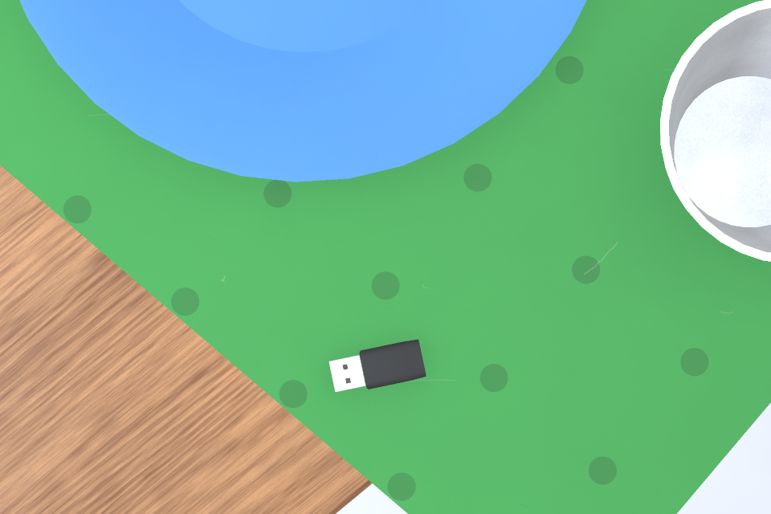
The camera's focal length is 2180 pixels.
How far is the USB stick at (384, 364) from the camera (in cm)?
82.9
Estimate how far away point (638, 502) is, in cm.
83.3
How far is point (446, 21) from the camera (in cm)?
83.2
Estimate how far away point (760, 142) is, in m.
0.83
